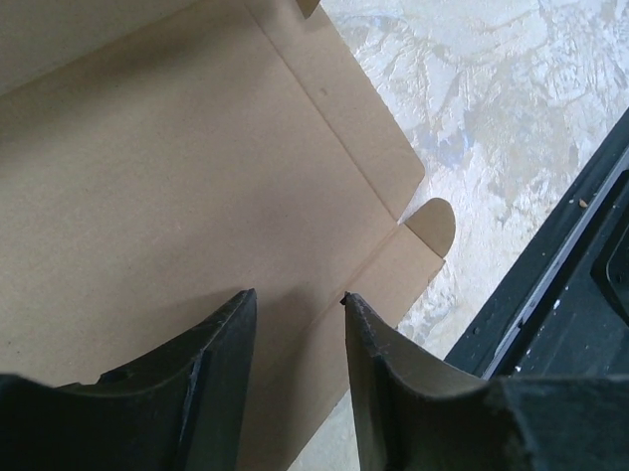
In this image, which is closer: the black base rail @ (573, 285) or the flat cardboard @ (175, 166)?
Of the black base rail @ (573, 285) and the flat cardboard @ (175, 166), the camera is closer to the flat cardboard.

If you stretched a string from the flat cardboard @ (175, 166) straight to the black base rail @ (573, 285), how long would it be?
From the flat cardboard @ (175, 166) to the black base rail @ (573, 285) it is 259mm.

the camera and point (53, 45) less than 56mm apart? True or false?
false

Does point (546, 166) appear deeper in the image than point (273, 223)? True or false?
true

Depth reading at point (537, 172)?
Along the camera's viewing axis, point (537, 172) is 260mm out.

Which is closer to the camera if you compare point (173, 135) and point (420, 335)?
From the camera's viewpoint, the closer of point (173, 135) and point (420, 335) is point (173, 135).

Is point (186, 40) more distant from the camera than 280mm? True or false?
false

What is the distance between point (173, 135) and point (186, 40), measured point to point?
Going straight from point (173, 135) to point (186, 40) covers 41mm.

